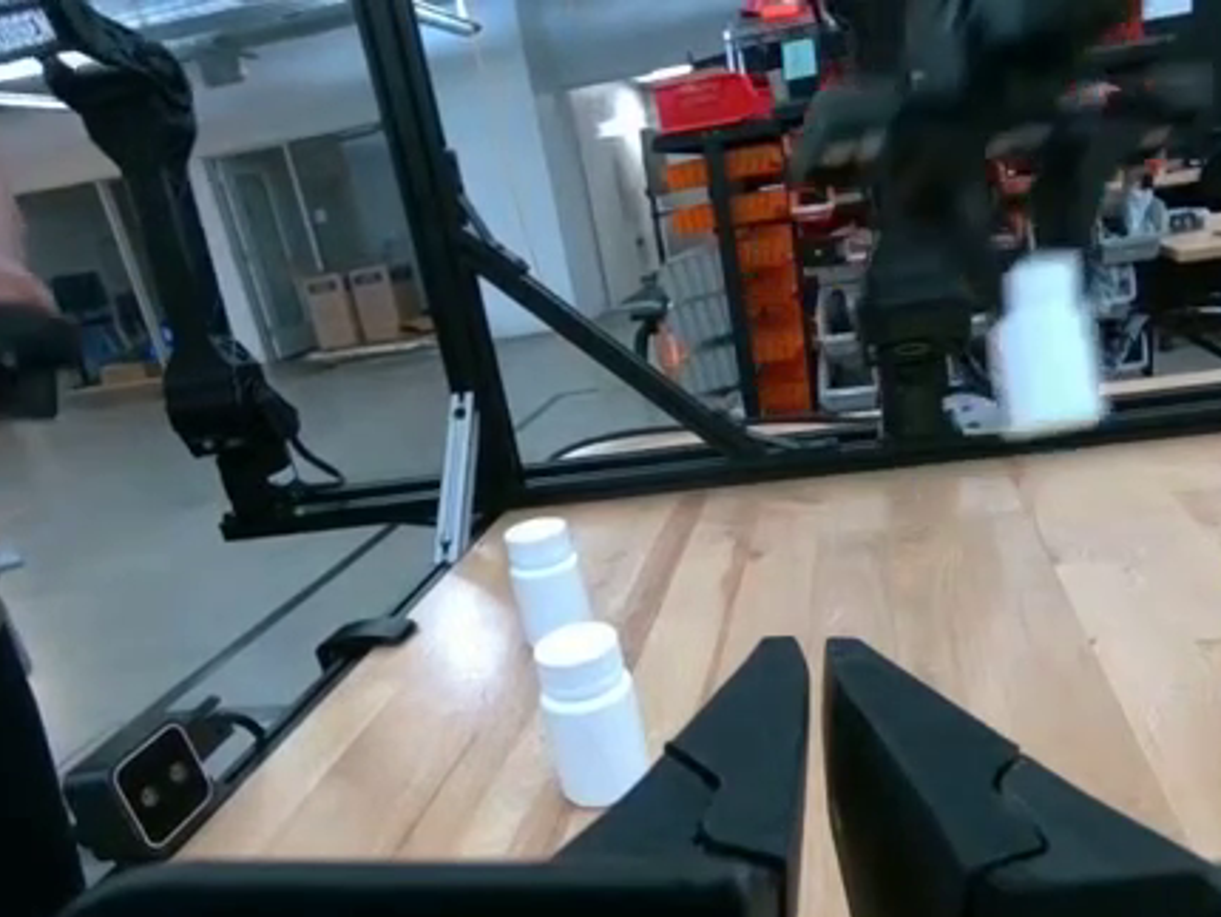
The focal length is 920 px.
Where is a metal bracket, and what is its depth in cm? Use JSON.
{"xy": [464, 424], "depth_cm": 76.2}
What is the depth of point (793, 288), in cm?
264.4
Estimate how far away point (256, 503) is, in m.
0.84
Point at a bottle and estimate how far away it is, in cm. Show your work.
Pixel: (589, 694)
Endpoints: (547, 724), (638, 703)
Apparent span = sqrt((638 - 547)^2 + (724 - 703)^2) = 93 px
Real span: about 3.9 cm
Distance = focal length * real span / apparent span = 920 * 3.9 / 93 = 38.6 cm
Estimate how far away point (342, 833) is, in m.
0.41
